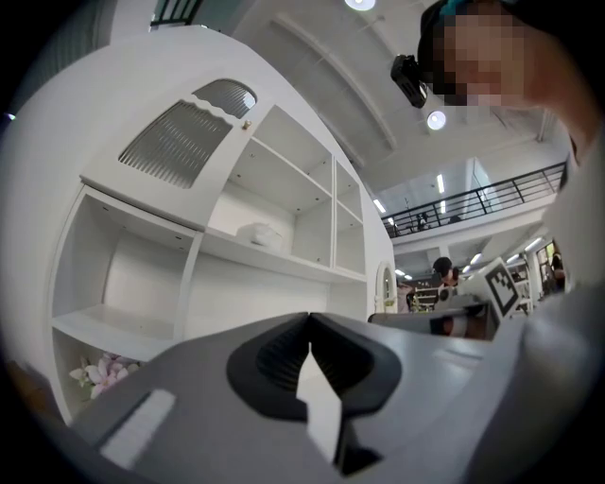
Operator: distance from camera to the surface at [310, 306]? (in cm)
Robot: 69.2
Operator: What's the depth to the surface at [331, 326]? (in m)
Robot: 0.081
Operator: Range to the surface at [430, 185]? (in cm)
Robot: 412.4
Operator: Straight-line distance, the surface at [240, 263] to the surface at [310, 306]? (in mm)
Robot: 414
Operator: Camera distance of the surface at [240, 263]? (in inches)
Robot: 20.0
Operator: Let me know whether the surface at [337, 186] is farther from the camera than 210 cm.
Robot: no
